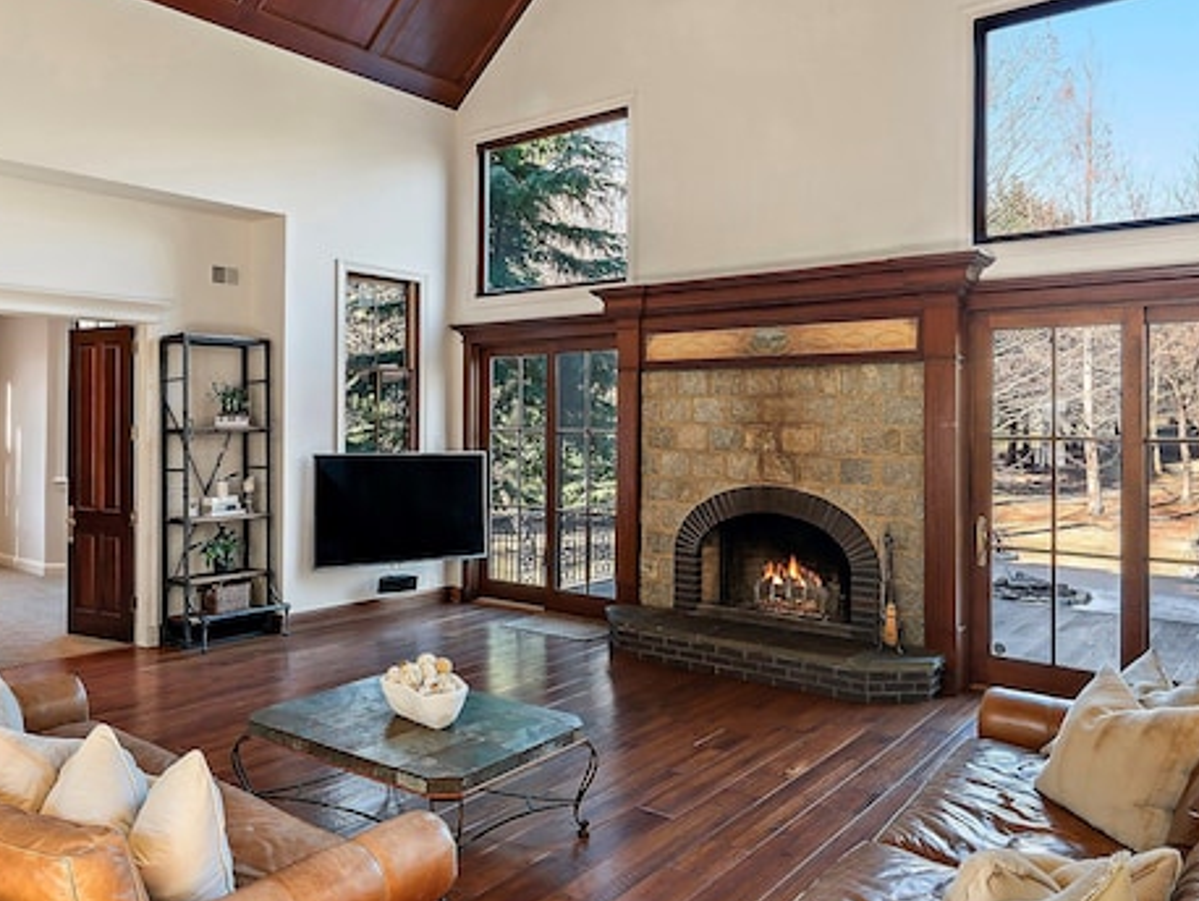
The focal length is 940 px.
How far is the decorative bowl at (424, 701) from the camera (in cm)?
348.2
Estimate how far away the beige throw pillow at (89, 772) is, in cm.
201.4
